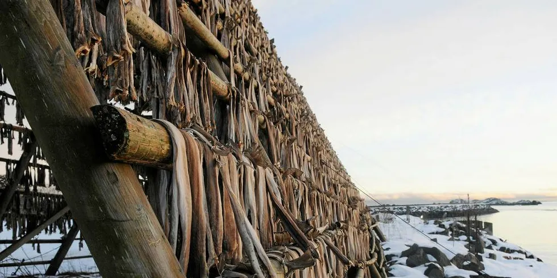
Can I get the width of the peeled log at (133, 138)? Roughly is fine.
13 centimetres
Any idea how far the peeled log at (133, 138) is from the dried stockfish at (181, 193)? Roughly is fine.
21 centimetres
